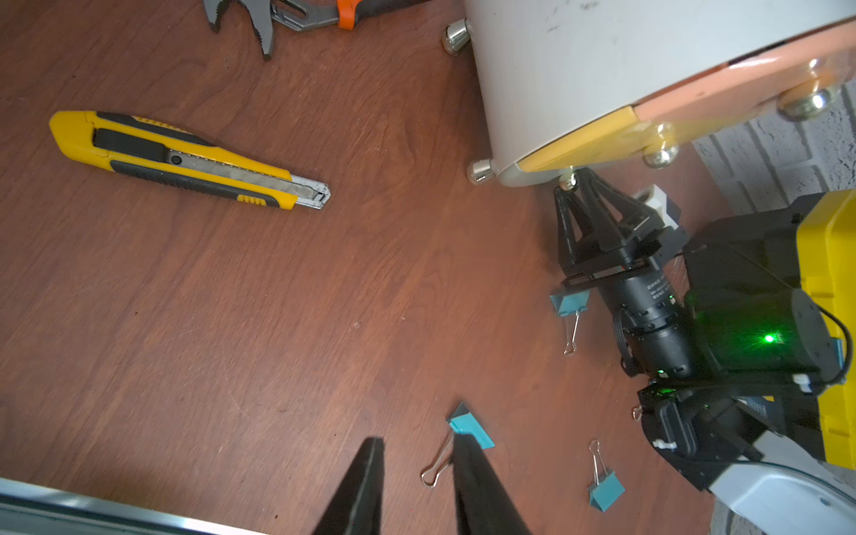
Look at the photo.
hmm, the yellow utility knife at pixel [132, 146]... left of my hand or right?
left
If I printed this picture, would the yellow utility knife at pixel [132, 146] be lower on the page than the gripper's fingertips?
no
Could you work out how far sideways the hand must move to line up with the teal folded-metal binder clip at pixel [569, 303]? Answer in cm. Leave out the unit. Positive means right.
18.4
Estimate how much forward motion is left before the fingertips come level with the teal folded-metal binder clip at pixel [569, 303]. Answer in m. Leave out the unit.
0.258
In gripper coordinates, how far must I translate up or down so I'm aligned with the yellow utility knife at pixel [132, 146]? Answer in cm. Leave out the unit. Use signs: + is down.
-7.0
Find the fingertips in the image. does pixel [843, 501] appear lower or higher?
lower
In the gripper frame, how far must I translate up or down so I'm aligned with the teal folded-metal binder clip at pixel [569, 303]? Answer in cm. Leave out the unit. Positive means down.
11.4
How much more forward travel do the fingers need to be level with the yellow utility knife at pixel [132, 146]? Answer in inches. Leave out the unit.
5.5
